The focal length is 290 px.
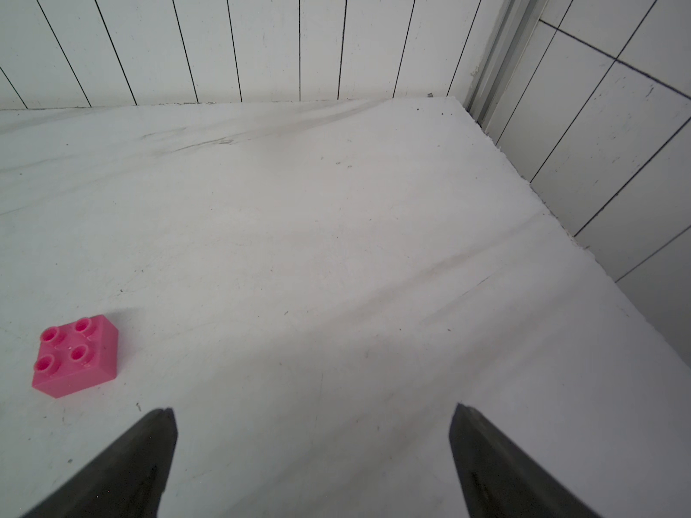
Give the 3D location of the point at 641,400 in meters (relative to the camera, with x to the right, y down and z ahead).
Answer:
(0.169, 0.076, 0.190)

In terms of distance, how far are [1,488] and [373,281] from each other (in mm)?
226

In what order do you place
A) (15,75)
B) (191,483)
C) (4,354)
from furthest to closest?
1. (15,75)
2. (4,354)
3. (191,483)

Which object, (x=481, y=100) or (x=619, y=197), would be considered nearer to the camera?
(x=619, y=197)

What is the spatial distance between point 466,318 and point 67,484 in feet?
0.686

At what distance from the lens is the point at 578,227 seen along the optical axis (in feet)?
1.096

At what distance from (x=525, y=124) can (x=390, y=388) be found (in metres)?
0.358

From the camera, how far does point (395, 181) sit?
299mm

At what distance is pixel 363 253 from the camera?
0.235 metres

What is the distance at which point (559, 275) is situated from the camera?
0.245 meters

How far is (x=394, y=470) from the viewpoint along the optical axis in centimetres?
14.9

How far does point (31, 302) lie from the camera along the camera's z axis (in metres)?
0.174

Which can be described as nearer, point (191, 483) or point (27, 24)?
point (191, 483)

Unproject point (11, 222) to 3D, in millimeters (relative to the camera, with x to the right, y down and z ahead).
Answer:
(-282, -29, 211)

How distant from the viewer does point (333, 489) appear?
0.140 m

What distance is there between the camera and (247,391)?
6.32 inches

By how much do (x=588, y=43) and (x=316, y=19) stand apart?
0.274 meters
